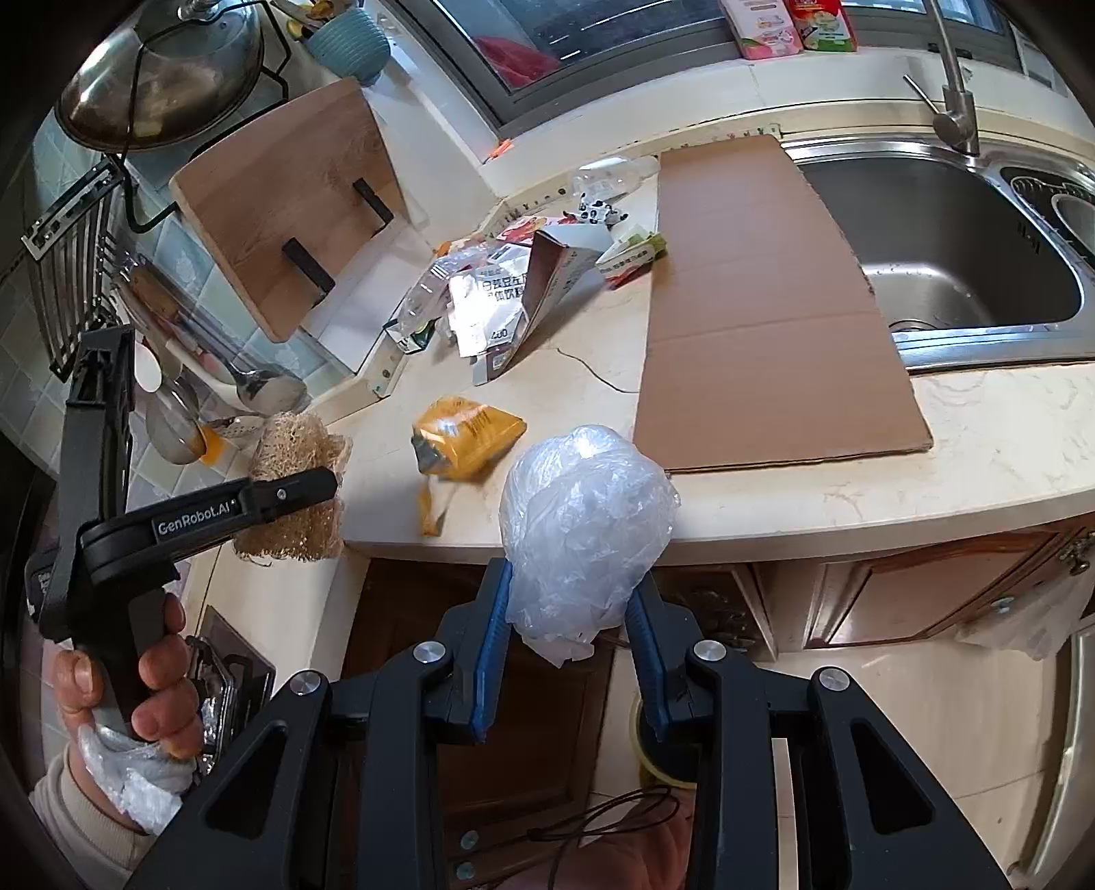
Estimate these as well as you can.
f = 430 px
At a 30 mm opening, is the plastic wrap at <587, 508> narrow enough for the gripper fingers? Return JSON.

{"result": false}

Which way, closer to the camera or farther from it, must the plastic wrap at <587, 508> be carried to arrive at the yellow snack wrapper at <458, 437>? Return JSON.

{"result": "farther"}

